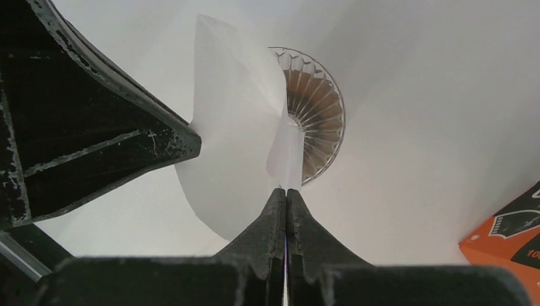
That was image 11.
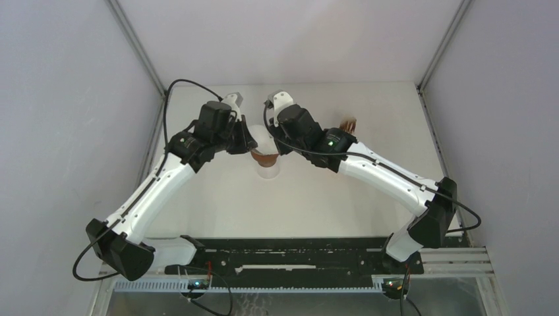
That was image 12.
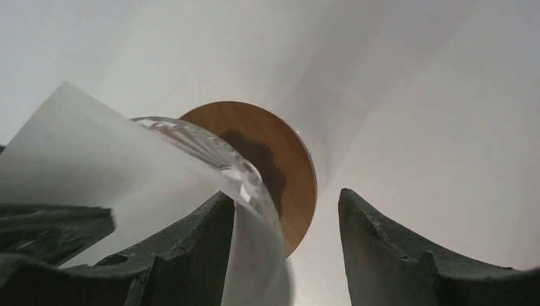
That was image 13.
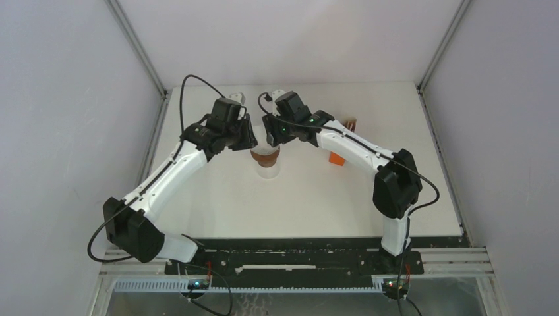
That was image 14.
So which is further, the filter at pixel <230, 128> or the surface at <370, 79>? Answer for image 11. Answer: surface at <370, 79>
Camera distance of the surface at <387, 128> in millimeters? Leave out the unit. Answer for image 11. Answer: 416
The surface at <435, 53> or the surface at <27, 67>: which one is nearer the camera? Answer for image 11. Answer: surface at <27, 67>
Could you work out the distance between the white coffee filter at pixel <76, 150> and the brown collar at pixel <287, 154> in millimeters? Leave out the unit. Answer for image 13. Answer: 99
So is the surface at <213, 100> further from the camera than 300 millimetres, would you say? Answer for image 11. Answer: Nope
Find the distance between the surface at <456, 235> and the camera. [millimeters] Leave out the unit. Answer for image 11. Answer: 386
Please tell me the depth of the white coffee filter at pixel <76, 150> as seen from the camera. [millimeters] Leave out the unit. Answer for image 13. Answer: 114
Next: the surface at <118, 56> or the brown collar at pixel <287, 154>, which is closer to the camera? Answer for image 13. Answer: brown collar at pixel <287, 154>
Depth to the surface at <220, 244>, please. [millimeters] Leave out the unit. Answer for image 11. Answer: 411
